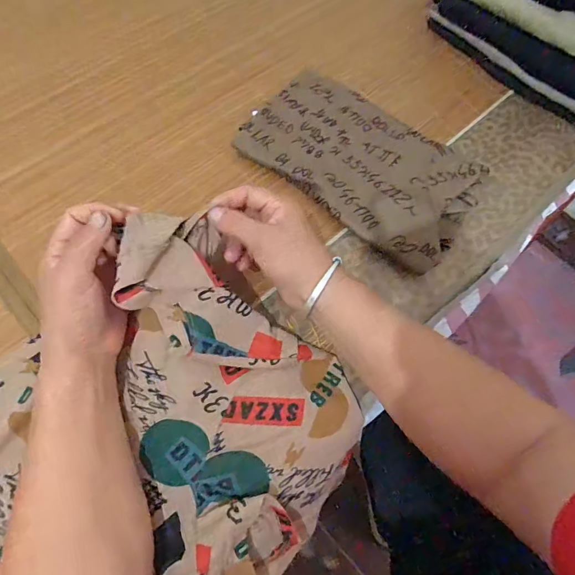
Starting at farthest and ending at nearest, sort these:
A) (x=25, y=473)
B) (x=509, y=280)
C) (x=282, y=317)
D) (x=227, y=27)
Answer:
1. (x=509, y=280)
2. (x=227, y=27)
3. (x=282, y=317)
4. (x=25, y=473)

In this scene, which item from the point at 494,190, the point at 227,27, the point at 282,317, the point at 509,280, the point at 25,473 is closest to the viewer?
the point at 25,473

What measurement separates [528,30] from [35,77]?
59.1 centimetres

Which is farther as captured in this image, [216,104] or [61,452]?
[216,104]

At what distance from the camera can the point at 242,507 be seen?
0.297m

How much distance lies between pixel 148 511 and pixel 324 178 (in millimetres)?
335

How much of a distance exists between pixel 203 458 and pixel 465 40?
0.580m

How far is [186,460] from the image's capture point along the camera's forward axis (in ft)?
1.054

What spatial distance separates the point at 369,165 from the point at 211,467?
1.084 feet

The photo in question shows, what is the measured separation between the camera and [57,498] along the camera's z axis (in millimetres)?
263

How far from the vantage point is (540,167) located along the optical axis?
457mm

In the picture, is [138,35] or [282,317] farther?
[138,35]

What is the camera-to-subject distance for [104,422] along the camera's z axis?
29.4cm

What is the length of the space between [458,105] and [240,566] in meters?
0.537

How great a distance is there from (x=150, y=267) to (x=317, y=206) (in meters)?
0.193

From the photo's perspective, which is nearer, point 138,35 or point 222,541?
point 222,541

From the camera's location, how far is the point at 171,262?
0.309 m

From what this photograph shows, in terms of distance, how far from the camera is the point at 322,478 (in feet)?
1.097

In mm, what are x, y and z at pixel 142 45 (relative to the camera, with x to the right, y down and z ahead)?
(-187, -314, 517)

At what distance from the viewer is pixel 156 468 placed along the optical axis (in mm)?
321

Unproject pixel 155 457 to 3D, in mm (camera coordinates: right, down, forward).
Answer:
(-107, 137, 322)

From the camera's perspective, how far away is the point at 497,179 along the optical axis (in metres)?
0.443

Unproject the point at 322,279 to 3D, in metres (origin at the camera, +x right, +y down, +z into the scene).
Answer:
(0.028, -0.006, 0.314)
